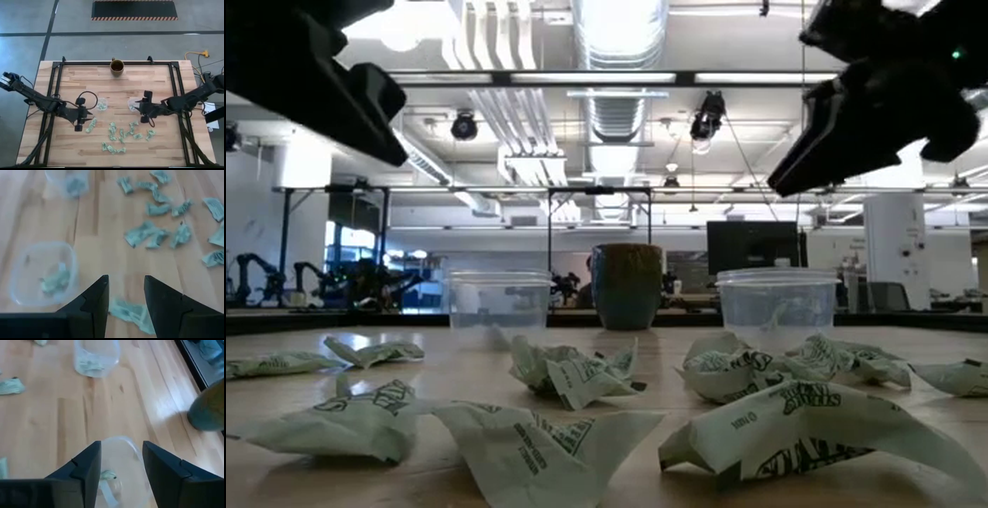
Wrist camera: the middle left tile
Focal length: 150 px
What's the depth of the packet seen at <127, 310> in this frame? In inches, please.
Roughly 8.4 in
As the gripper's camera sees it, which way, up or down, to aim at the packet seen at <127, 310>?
Down
